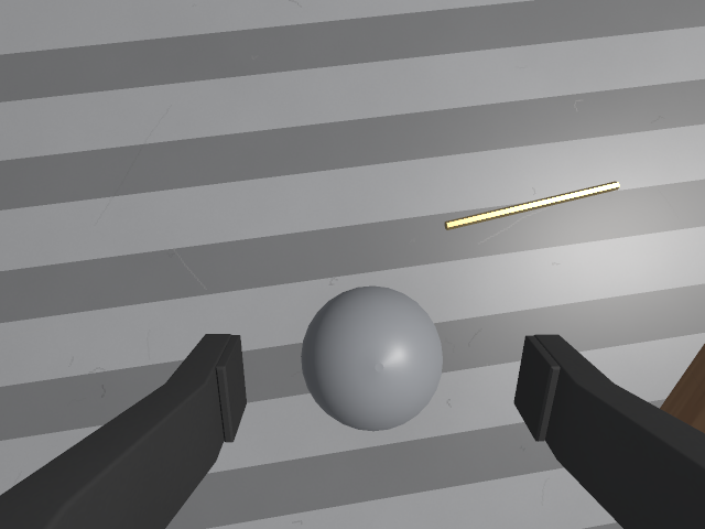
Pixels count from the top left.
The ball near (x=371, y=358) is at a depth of 10.6 cm.
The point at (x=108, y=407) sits 14.3 cm from the camera.
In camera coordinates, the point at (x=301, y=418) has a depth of 14.6 cm.
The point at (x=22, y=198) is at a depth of 14.7 cm.
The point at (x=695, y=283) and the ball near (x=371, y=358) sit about 13.5 cm from each other.
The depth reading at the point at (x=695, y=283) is 15.6 cm.
